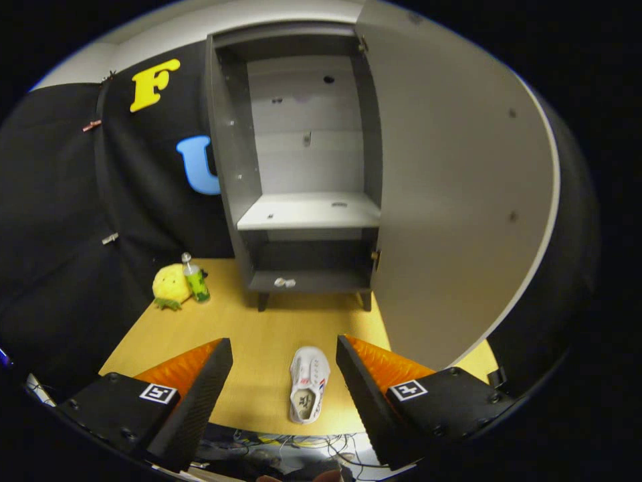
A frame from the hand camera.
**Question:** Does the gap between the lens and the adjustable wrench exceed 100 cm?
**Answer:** I can't see the adjustable wrench here.

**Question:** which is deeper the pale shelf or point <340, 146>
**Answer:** Point <340, 146> is the more distant one.

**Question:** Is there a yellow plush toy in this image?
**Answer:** Yep.

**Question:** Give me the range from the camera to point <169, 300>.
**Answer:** The depth is 58.4 cm.

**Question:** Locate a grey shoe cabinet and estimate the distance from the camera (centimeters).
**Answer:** <307, 167>, 68.6 cm

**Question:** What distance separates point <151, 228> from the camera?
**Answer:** The camera is 80.8 cm from point <151, 228>.

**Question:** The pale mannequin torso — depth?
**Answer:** The camera can't see the pale mannequin torso from here.

